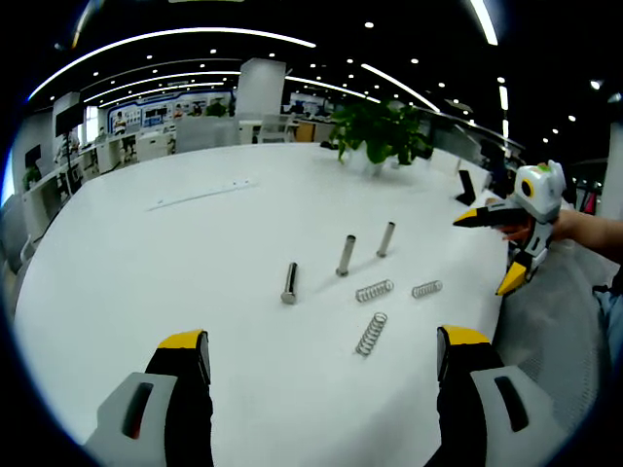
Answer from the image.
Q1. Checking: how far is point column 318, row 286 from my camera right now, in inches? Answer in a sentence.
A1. The camera is separated from point column 318, row 286 by 10.0 in.

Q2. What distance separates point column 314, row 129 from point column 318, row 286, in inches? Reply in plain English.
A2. Straight-line distance, point column 314, row 129 to point column 318, row 286: 175.2 in.

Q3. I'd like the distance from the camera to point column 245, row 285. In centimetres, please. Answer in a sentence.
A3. Point column 245, row 285 has a depth from the camera of 23.5 cm.

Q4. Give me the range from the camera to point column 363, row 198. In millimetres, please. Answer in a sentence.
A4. From the viewpoint of this photo, point column 363, row 198 is 523 mm away.

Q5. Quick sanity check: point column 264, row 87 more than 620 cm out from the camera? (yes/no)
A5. no

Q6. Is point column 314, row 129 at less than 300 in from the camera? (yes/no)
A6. yes

